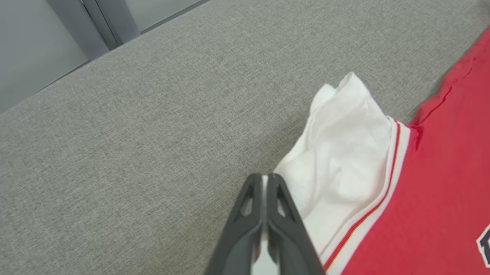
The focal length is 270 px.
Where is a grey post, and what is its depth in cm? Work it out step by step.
Pixel: (67, 15)
Edge pixels: (61, 21), (84, 7)
Apparent size = √((84 − 61)² + (21 − 7)²) = 27 px
Real size ≈ 4.2 cm
Depth = focal length × real size / apparent size = 270 × 4.2 / 27 = 42.0 cm
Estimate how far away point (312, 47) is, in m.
0.219
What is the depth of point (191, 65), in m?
0.207
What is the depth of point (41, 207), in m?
0.160
